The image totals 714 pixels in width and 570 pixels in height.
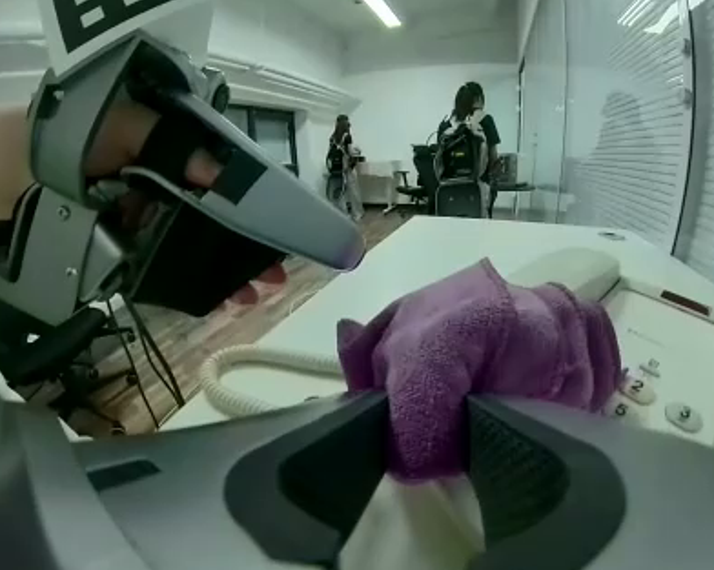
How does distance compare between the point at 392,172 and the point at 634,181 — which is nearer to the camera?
the point at 634,181

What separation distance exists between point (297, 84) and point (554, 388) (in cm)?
426.5

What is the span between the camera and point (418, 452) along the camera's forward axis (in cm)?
9.7

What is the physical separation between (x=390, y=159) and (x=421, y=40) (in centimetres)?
212.0

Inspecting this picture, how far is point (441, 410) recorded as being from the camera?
9.6cm

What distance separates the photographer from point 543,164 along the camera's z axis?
163.9 cm

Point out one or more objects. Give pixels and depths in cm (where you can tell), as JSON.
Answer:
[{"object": "cloth", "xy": [476, 341], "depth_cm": 10.1}, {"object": "keypad", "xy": [683, 417]}]

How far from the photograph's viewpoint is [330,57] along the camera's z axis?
3825 millimetres

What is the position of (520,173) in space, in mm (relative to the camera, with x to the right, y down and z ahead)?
(1329, -915, 1884)

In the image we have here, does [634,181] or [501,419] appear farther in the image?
[634,181]

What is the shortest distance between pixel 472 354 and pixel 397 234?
1.829ft

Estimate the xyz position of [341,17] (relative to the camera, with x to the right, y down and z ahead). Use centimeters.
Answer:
(-48.8, -418.2, 325.1)

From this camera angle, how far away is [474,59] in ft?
10.37

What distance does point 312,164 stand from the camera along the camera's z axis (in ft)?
14.20

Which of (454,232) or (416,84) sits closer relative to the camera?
(454,232)

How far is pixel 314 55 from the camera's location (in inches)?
139.07

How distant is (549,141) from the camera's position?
1460mm

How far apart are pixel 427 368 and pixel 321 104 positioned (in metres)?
5.01
